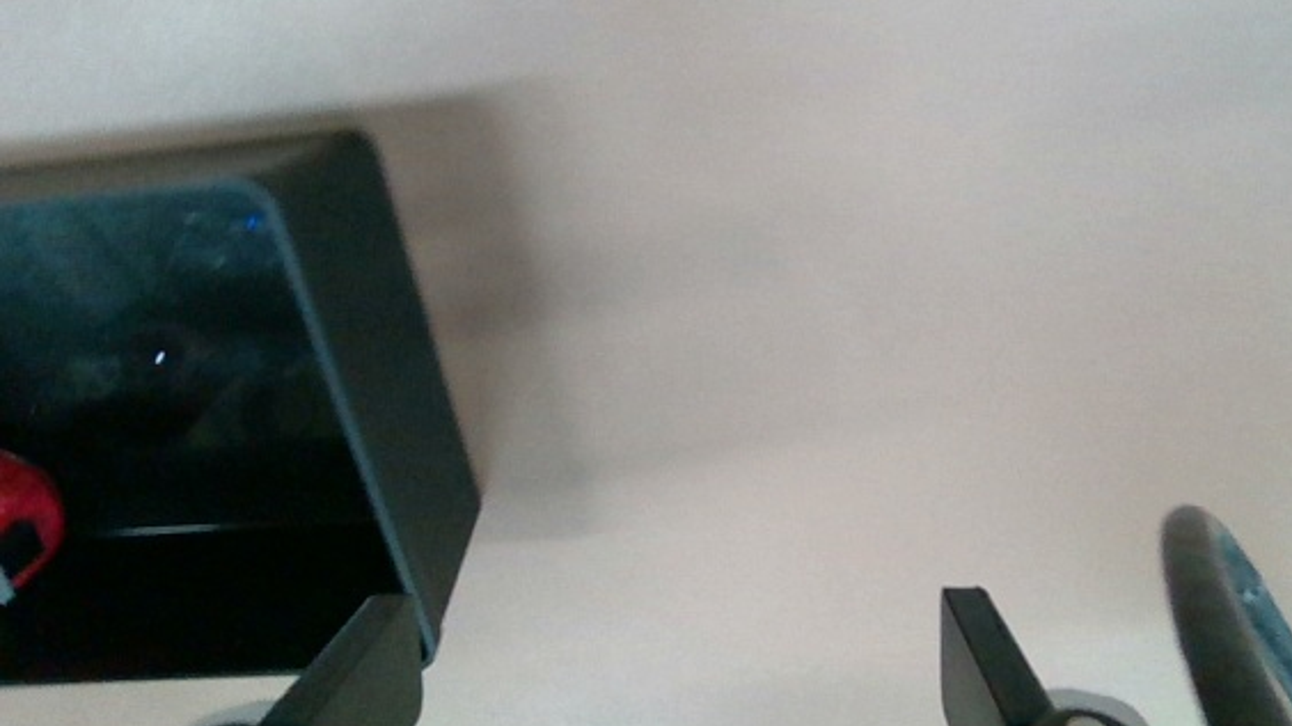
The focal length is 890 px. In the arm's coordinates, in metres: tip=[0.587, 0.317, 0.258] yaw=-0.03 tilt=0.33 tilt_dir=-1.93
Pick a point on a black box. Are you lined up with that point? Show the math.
Black box: at (221, 381)
Spot straight below the gripper: (771, 168)
Gap right in the image ~ -0.276 m
Gap up in the image ~ -0.105 m
Image right, in the arm's axes = (cos(yaw), sin(yaw)) = (cos(-0.03), sin(-0.03)) = (1.000, -0.030)
Image up, in the arm's axes = (-sin(yaw), cos(yaw)) = (0.030, 1.000)
Move = gap right * image right + gap up * image up = -0.276 * (1.000, -0.030) + (-0.105) * (0.030, 1.000) = (-0.279, -0.097) m
Goal = tip + move = (0.587, 0.317) + (-0.279, -0.097) = (0.308, 0.220) m
Length of the move = sqrt((-0.279)**2 + (-0.097)**2) = 0.295 m
Lined up (within 0.02 m)? 0.295 >= 0.02, so no
